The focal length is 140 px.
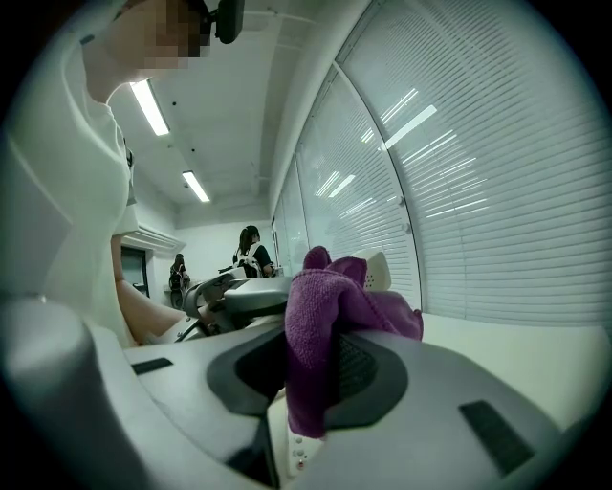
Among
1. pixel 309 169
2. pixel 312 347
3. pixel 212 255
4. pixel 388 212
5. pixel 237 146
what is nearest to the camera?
pixel 312 347

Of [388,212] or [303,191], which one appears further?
[303,191]

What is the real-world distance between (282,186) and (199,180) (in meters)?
2.42

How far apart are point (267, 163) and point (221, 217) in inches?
88.00

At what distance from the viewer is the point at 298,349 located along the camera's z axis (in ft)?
0.24

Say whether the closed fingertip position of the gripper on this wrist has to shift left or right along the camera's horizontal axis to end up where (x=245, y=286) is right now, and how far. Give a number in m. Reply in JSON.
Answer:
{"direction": "left", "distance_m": 0.049}

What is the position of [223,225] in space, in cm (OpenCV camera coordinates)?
(-259.5, -63.0, 408.9)

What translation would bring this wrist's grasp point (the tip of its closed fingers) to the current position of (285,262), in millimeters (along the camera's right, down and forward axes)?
(-459, 317, 2980)

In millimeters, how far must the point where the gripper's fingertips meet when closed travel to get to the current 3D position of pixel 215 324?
100

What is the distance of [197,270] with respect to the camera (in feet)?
12.17

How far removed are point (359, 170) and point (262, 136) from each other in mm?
2736

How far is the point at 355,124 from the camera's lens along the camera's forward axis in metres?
0.65

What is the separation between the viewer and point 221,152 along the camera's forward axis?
8.283 feet

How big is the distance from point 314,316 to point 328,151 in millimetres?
1170

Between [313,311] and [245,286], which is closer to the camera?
[313,311]

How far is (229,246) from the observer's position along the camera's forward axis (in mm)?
4102

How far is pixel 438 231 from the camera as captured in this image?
0.39 metres

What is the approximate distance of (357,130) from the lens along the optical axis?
649 millimetres

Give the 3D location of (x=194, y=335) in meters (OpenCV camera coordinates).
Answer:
(-0.102, 0.081, 0.098)

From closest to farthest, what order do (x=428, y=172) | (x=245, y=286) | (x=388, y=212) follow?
(x=245, y=286) < (x=428, y=172) < (x=388, y=212)

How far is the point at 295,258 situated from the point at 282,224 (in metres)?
0.98

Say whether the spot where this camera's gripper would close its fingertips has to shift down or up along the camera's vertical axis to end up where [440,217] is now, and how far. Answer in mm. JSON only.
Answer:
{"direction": "up", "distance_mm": 146}

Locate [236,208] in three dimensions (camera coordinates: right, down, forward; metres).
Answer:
(-2.246, -1.200, 4.269)

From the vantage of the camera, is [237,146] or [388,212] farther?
[237,146]

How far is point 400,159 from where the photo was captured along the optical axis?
474mm

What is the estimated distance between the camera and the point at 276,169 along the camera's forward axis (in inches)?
109.90

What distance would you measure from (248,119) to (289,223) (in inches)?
80.82
